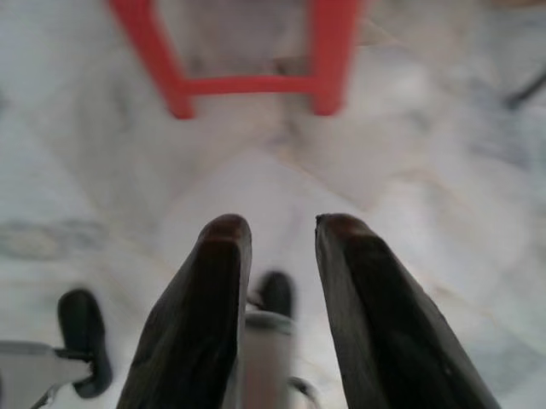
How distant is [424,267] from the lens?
2.120ft

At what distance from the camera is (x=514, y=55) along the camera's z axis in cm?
81.8

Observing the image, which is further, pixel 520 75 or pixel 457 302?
pixel 520 75

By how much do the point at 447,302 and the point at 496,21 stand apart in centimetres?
68.8

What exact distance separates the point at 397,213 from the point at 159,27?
504 millimetres

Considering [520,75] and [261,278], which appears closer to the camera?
[261,278]

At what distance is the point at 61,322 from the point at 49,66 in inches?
23.67

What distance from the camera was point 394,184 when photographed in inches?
26.12

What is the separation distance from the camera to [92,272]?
65.3cm

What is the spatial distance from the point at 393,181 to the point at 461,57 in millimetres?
387

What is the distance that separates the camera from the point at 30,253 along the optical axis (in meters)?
0.657

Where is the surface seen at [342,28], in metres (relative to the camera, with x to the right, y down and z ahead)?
(0.089, -0.218, 0.432)

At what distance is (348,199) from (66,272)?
0.552 metres

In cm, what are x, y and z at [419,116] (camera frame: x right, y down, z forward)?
(30.5, -17.8, 71.4)

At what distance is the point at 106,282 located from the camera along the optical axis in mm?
651

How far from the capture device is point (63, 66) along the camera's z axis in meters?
0.823

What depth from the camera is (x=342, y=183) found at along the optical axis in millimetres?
662

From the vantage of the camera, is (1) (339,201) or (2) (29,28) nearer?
(1) (339,201)

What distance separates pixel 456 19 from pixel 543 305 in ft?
2.159

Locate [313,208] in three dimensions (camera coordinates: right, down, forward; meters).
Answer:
(0.079, 0.013, 0.659)

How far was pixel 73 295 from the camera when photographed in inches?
24.89
